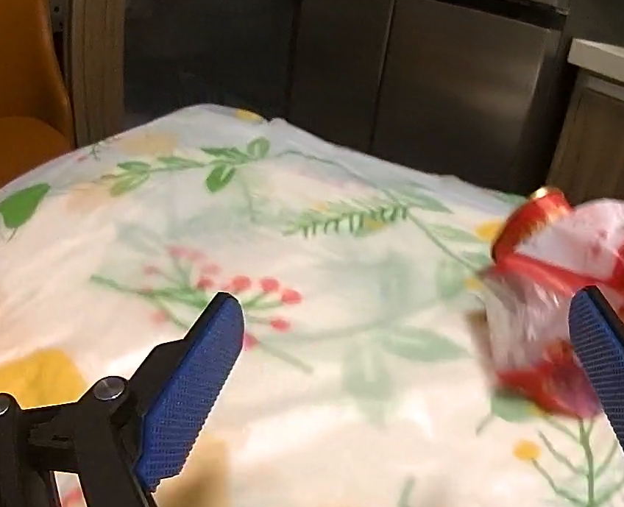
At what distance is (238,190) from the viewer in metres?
0.372

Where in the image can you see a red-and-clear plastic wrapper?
[604,277]

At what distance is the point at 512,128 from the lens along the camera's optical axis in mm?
749

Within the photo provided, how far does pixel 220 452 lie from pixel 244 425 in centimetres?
1.9

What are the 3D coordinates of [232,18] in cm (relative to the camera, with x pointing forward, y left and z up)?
(106.2, 23.5, 60.5)

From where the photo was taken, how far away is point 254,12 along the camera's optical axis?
42.90 inches

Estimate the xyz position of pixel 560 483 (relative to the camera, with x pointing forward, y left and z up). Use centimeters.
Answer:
(17.2, -11.0, -11.7)

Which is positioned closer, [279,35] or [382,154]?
[382,154]

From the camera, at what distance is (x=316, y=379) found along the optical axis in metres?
0.224

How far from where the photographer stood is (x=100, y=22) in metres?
0.839

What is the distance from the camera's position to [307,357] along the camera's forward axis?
0.235 meters

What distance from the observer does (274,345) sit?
0.240 meters

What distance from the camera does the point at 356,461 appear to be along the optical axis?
18.7 cm

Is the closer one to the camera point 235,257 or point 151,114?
point 235,257

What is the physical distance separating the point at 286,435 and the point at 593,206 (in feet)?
0.702

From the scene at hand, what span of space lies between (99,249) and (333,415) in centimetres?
18.7

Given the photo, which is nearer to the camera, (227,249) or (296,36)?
(227,249)
